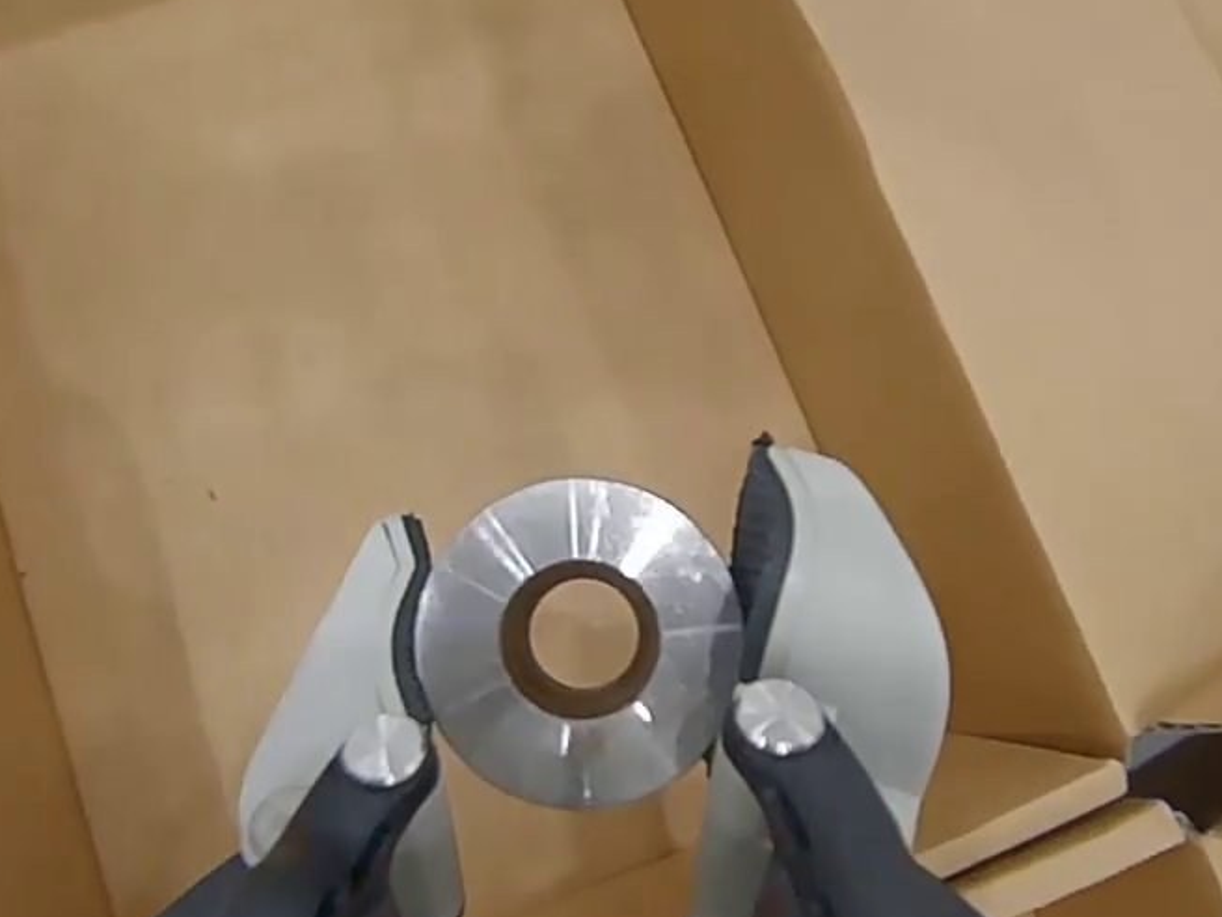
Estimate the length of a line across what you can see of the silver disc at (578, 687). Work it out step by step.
True size ≈ 4.1 cm
Endpoints: (578, 478), (578, 807)
Apparent size = 807 - 478 = 329 px
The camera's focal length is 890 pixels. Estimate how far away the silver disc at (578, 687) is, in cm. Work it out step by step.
Depth = focal length × true size / apparent size = 890 × 4.1 / 329 = 11.1 cm
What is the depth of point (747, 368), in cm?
24.0
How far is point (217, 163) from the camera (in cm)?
24.0
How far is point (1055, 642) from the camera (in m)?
0.17
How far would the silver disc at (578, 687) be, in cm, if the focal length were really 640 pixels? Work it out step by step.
Depth = focal length × true size / apparent size = 640 × 4.1 / 329 = 8.0 cm
